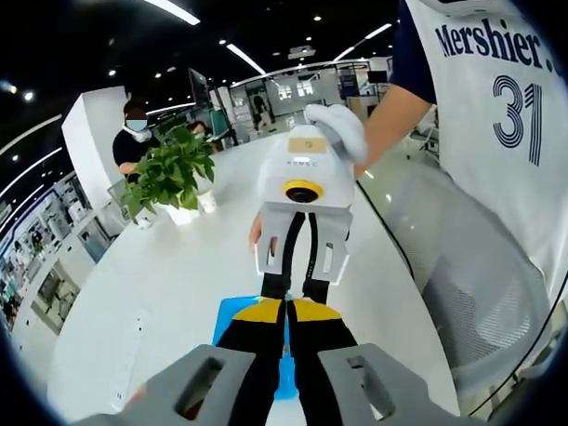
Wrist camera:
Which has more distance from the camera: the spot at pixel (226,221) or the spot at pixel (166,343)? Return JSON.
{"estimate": "spot at pixel (226,221)"}

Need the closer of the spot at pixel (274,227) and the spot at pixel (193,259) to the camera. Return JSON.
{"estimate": "spot at pixel (274,227)"}

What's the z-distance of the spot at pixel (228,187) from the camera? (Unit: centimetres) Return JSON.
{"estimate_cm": 86.5}

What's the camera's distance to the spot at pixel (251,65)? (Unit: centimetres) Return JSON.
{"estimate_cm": 417.3}

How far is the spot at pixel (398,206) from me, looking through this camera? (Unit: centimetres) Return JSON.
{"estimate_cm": 39.0}

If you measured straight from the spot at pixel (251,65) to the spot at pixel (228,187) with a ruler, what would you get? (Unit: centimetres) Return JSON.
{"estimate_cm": 514.0}

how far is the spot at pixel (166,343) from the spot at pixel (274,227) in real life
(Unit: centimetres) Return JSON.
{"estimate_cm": 35.5}

